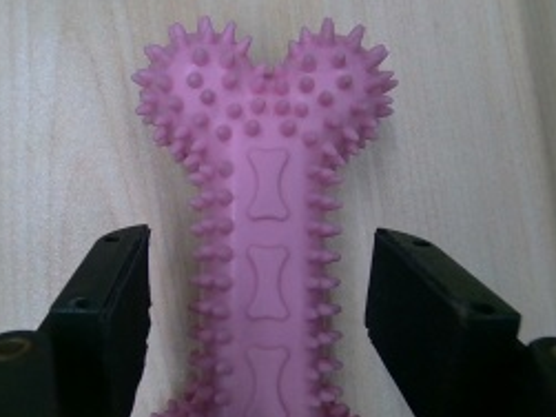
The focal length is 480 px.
Query: What distance is the point at (98,353) from the camera at? I need it in m. Number only.
Result: 0.065
Query: For this image, determine the depth of the point at (220,273). I need it in m. Number only.
Result: 0.084
Query: So how far away from us is the point at (258,338) in this picture? I need it in m. Number only.
Result: 0.083
Query: hey which is further back, the point at (83,344) or the point at (317,9)
Result: point at (317,9)
Query: Let me know the depth of the point at (317,63). I need it in m. Number only.
Result: 0.091
